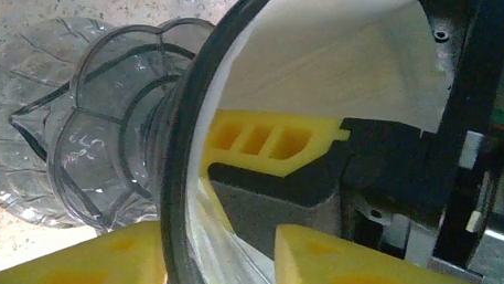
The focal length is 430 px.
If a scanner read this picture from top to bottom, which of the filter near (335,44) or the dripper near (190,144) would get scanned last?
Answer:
The dripper
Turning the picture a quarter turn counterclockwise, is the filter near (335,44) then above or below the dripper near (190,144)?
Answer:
Above
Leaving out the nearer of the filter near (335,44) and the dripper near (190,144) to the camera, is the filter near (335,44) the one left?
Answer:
Yes
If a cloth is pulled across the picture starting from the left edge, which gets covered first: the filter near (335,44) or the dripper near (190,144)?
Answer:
The dripper
